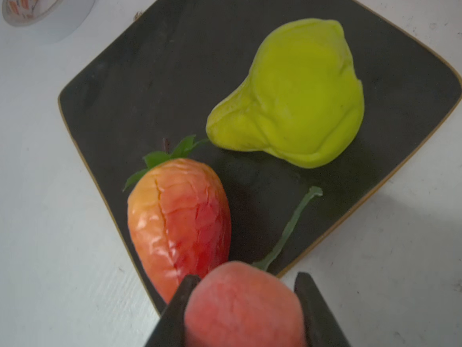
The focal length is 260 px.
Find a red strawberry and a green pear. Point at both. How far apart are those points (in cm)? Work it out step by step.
Red strawberry: pixel (177, 220), depth ≈ 11.6 cm
Green pear: pixel (292, 97), depth ≈ 11.3 cm
Difference in the image plane ≈ 7.0 cm
Depth difference = 11.6 - 11.3 = 0.3 cm
Distance = √(difference in the image plane² + depth difference²) = √(7.0² + 0.3²) = 7.0 cm
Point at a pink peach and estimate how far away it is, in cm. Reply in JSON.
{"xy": [243, 323], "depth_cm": 6.7}
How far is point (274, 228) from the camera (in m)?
0.152
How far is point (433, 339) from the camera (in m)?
0.126
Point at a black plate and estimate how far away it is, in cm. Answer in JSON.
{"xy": [202, 55], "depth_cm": 19.9}
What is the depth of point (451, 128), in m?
0.147
